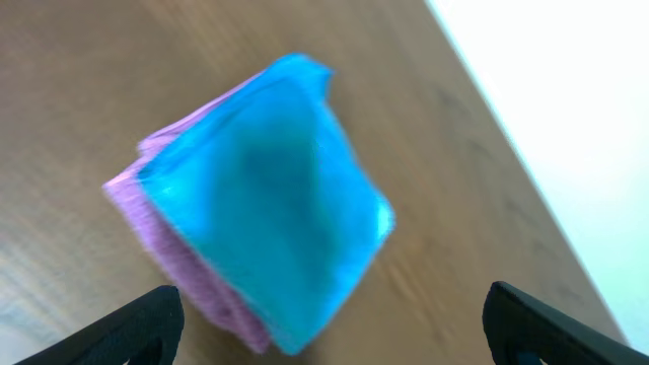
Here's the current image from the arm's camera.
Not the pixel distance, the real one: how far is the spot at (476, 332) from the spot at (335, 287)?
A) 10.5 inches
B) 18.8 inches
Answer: A
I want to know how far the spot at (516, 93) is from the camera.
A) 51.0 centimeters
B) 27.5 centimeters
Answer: A
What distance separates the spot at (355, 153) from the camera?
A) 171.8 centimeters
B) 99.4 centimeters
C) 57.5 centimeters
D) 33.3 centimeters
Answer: D
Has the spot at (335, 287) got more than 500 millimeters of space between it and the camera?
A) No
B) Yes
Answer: A
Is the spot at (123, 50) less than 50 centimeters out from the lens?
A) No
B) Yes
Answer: B
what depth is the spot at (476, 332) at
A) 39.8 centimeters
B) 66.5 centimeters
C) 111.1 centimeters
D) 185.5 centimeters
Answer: A
